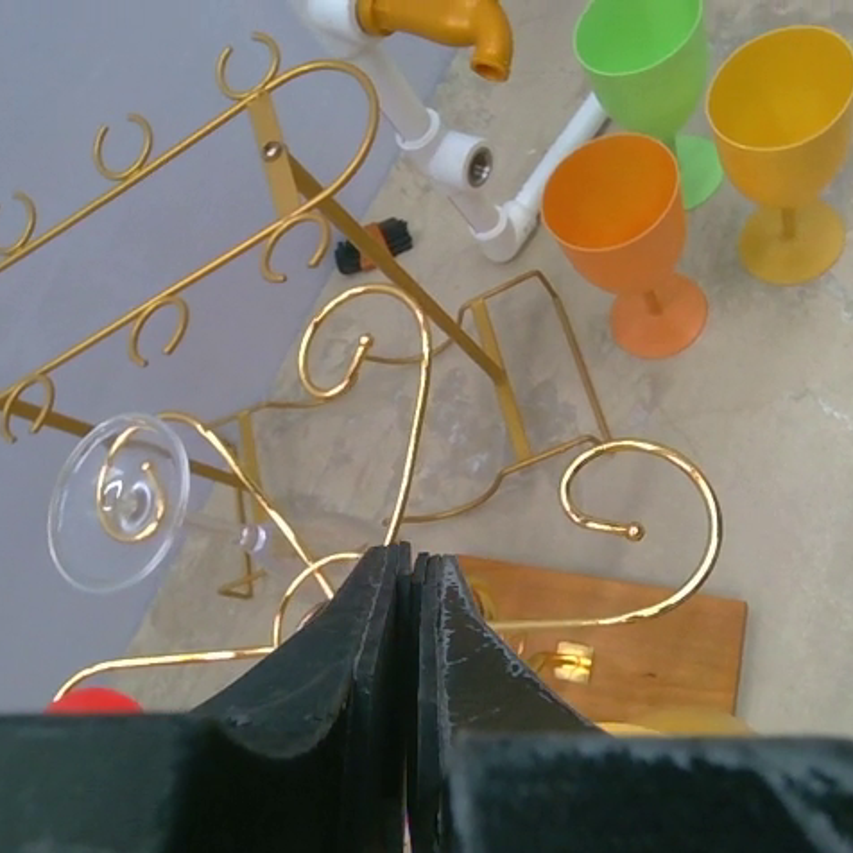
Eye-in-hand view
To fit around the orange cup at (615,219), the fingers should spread 71 mm.
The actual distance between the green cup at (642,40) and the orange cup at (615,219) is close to 134 mm.
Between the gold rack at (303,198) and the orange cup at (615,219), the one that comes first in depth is the gold rack.
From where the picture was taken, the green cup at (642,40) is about 532 mm away.
